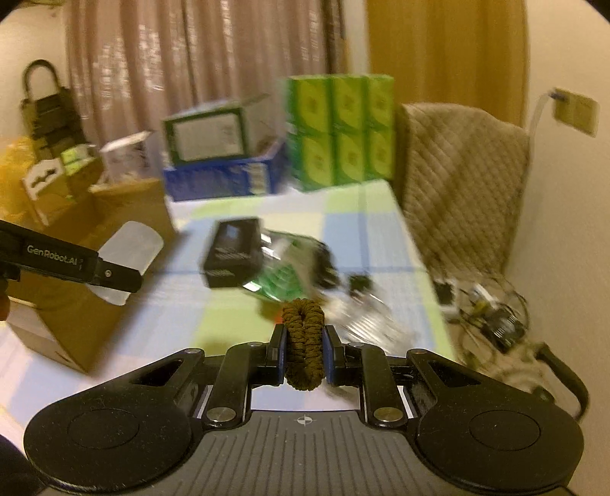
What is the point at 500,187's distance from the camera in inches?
26.66

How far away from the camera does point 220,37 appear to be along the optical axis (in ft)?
3.77

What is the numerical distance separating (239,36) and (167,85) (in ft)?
1.72

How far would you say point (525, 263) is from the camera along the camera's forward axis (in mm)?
694

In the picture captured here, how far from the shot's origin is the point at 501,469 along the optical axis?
0.108 ft

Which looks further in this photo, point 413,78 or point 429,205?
point 429,205

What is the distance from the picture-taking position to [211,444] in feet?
0.15

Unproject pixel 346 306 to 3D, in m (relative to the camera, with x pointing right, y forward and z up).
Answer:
(0.049, 0.327, -0.050)

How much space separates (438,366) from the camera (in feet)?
0.26

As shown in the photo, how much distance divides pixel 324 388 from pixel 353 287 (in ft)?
0.45

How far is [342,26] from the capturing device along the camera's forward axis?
1062mm

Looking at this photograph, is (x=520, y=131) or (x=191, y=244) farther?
(x=520, y=131)

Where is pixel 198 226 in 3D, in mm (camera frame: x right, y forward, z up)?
(-218, 558, 77)

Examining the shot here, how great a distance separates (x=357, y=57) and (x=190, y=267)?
773mm

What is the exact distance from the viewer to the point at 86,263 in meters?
0.12

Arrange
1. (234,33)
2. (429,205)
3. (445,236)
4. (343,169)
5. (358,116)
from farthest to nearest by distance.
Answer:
(234,33), (445,236), (429,205), (343,169), (358,116)

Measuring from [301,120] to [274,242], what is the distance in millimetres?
293
